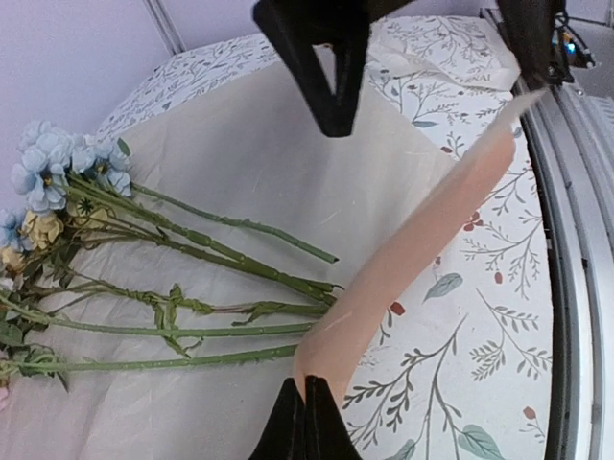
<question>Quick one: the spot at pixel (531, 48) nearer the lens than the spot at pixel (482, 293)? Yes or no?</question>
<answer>yes</answer>
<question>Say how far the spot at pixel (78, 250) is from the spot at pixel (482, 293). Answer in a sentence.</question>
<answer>They're about 15.4 in apart.</answer>
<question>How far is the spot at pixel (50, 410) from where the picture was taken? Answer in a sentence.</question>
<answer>It's roughly 7.6 in from the lens.</answer>
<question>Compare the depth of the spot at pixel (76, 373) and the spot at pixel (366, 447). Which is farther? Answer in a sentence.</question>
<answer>I think the spot at pixel (76, 373).</answer>
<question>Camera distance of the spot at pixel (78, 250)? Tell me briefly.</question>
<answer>12.2 in.</answer>
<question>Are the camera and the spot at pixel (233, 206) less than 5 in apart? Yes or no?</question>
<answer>no</answer>
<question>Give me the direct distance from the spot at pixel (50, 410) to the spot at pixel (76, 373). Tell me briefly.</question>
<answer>About 1.9 in apart.</answer>
